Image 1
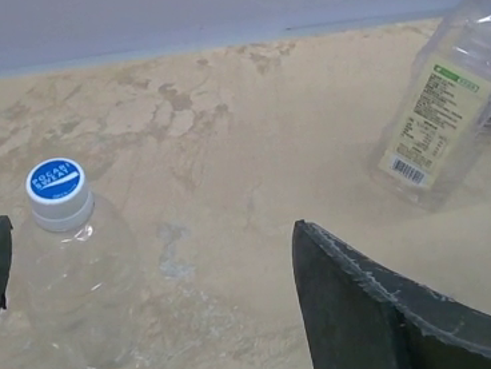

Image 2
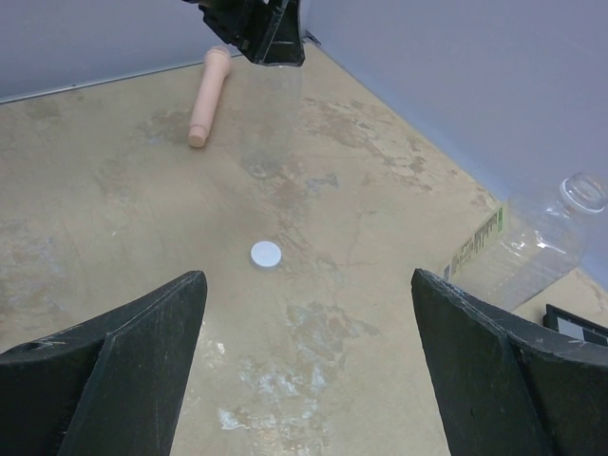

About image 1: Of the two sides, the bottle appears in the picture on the right.
